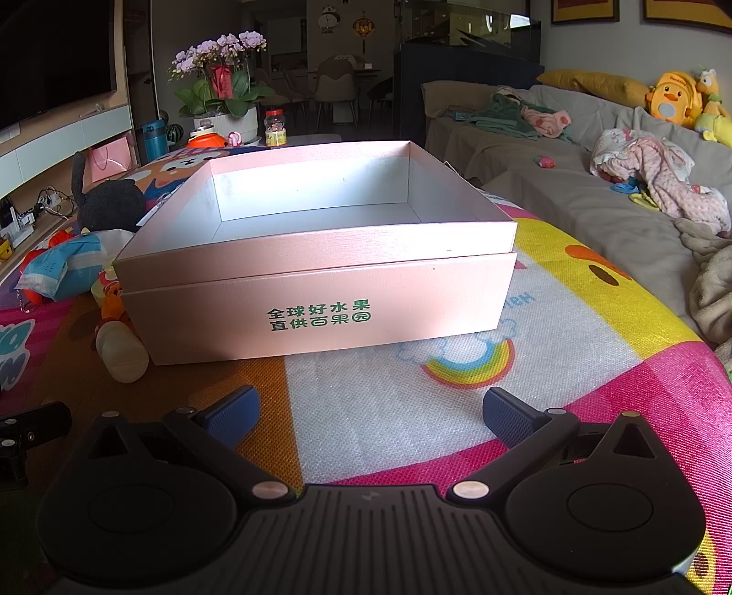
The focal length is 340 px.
the spot at (585, 111) depth (from camera):
114.9 centimetres.
the spot at (279, 53) depth (from camera):
417.7 centimetres.
the spot at (515, 497) depth (from camera):
5.1 centimetres.
